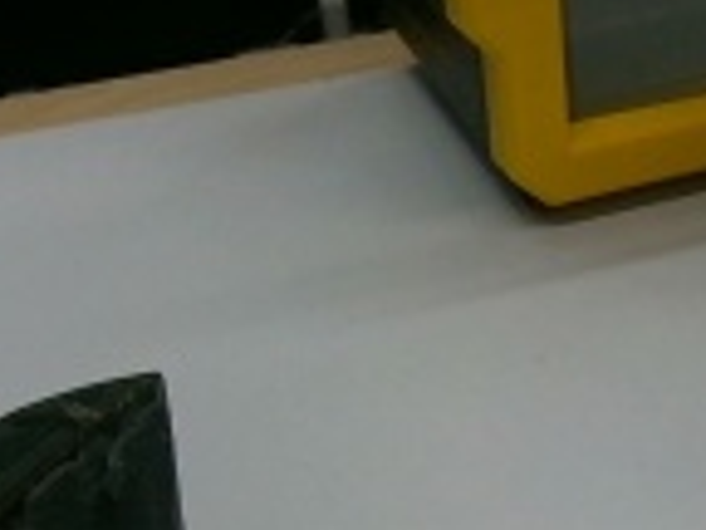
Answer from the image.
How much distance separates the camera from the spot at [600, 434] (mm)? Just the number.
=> 220
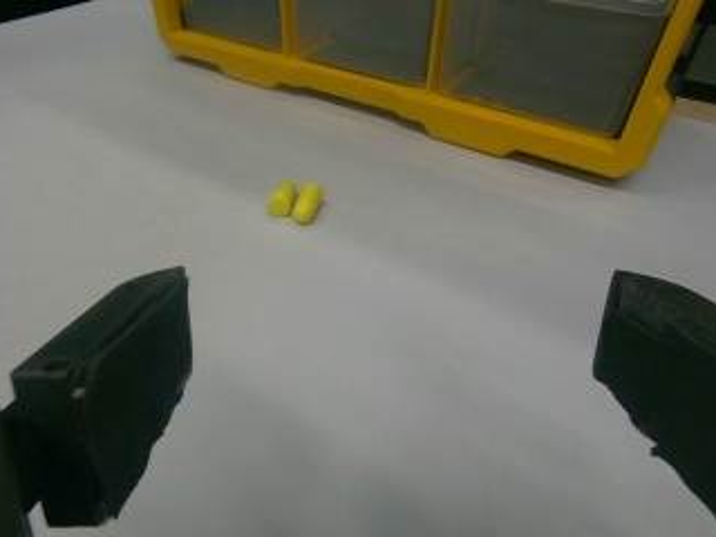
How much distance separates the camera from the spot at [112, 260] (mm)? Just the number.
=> 233
